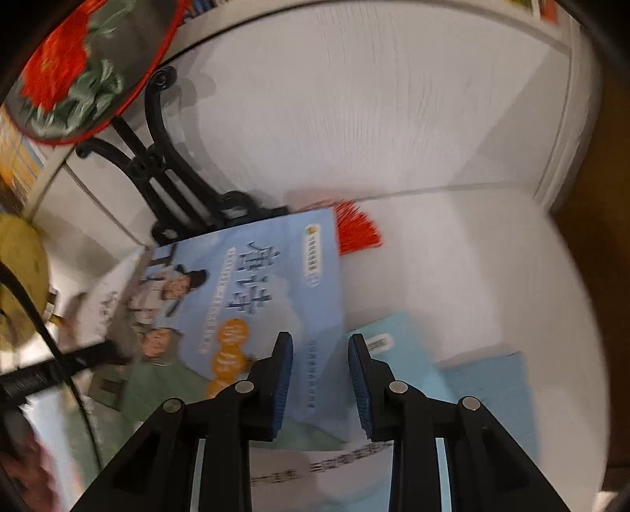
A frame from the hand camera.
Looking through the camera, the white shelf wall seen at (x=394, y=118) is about 0.149m away.
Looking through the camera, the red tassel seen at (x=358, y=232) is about 0.199m away.
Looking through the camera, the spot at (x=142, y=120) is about 0.113m away.
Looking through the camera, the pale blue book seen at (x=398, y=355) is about 0.123m away.
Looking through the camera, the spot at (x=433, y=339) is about 0.141m away.
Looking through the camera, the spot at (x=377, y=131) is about 0.160m away.
